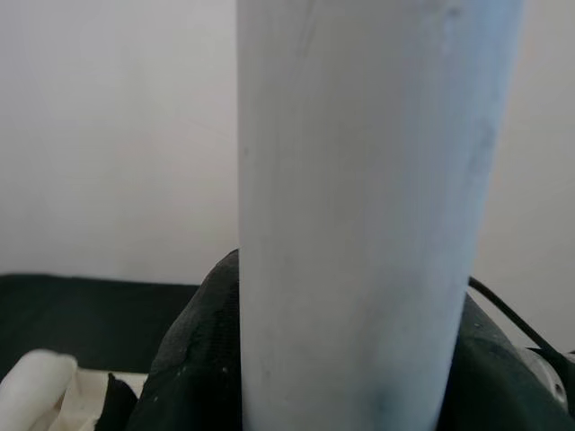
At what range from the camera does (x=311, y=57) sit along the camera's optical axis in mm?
50

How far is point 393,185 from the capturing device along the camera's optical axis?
0.05 m

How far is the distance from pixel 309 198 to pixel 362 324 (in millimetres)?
22

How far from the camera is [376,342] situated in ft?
0.19

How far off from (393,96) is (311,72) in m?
0.01

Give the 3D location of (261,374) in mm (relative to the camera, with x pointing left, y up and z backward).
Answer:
(5, -27, -61)

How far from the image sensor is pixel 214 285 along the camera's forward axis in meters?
0.08

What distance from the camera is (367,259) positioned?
5.6 cm

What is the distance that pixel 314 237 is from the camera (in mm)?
56

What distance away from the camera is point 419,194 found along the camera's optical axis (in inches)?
2.11

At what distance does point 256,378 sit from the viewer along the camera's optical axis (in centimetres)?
6.2

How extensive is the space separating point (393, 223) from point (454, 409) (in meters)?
0.04

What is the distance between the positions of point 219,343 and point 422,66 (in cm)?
5.3

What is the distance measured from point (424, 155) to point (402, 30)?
0.02m

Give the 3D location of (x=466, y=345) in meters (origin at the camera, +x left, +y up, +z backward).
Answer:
(-0.031, -0.023, -0.065)

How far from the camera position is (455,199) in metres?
0.06

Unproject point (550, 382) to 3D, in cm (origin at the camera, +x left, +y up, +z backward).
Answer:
(-15.6, -10.1, -21.9)
